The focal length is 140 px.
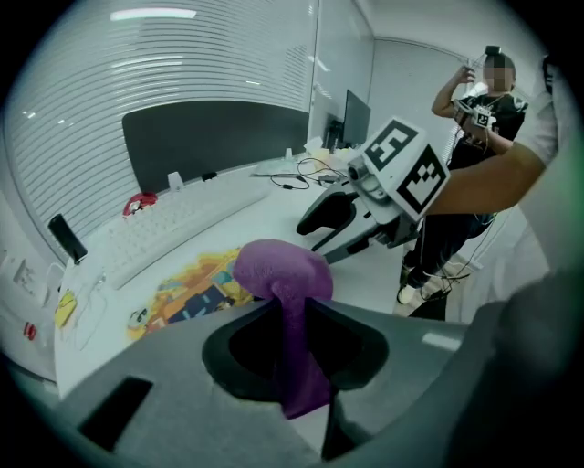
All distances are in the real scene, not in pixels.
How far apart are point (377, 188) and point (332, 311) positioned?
4.98 inches

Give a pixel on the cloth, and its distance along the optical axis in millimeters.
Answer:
[283,275], 101 millimeters

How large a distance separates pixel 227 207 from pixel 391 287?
31.0cm

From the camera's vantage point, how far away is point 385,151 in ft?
0.356

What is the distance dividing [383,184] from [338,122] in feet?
3.972

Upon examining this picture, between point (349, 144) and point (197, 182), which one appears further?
point (349, 144)

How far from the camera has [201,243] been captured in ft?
0.660

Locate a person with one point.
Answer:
(505, 112)

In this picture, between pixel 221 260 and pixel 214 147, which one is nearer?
pixel 221 260

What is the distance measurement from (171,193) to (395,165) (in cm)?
51.7

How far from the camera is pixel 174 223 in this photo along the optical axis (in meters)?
0.190

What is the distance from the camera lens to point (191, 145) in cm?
32.1

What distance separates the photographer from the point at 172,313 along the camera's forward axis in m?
0.116

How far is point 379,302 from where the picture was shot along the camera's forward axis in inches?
5.86

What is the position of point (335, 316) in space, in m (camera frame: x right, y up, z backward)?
(0.024, -0.048, -0.068)

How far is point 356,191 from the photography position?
16.5 centimetres

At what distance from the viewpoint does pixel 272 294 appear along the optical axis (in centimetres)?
10.0

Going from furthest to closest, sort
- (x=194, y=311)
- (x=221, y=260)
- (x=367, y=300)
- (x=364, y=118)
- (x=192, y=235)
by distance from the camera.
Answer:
(x=364, y=118), (x=192, y=235), (x=221, y=260), (x=367, y=300), (x=194, y=311)

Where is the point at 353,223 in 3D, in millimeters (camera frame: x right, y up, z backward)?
(69, 9, -148)
